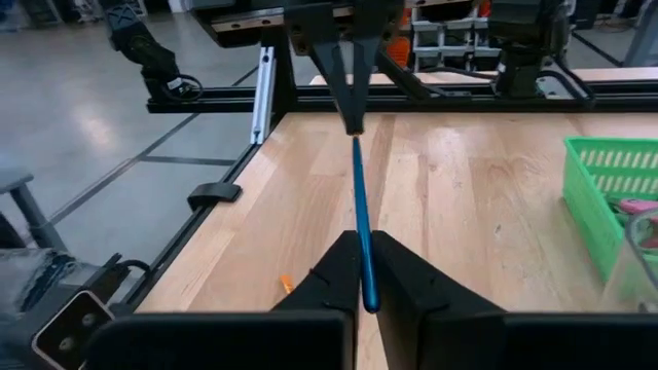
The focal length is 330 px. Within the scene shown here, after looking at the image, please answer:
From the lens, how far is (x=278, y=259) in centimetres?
30.4

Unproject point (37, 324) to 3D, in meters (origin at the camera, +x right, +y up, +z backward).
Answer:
(-0.185, -0.087, -0.208)

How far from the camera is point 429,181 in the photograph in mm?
376

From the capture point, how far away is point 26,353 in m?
0.20

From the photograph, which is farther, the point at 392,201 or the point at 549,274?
the point at 392,201

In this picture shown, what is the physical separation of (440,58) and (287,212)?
5.916 feet

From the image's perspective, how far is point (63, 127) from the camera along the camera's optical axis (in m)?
2.84

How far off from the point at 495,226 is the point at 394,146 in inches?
7.03

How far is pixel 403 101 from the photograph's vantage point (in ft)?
1.71

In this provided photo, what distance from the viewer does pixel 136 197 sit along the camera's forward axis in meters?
1.88

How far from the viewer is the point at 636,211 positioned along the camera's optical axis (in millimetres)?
268

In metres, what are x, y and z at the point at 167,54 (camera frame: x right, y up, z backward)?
(-0.285, 0.229, -0.576)

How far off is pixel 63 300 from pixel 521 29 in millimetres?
544

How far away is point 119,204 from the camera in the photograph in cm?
184.4

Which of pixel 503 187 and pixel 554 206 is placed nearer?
pixel 554 206

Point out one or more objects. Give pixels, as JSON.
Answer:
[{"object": "blue handle", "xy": [359, 210]}]

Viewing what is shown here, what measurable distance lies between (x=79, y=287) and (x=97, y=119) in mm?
3354
